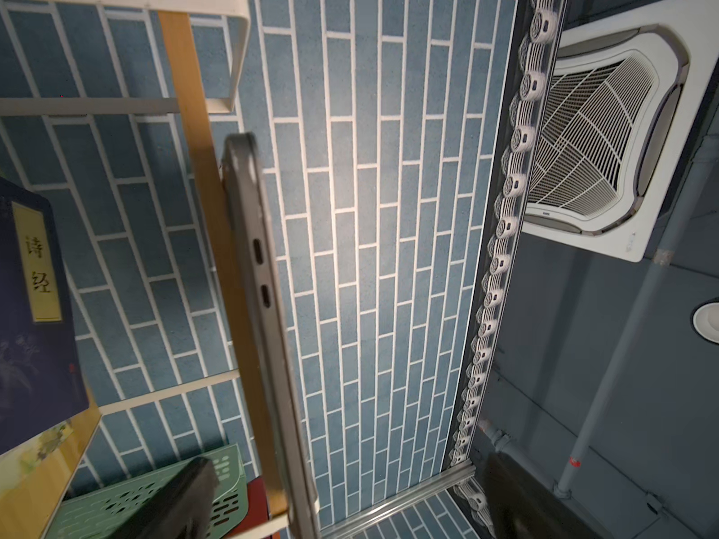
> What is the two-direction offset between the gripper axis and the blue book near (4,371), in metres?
Move the gripper 0.233 metres to the left and 0.050 metres down.
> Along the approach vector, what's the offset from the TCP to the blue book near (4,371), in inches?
Something like 3.7 inches.
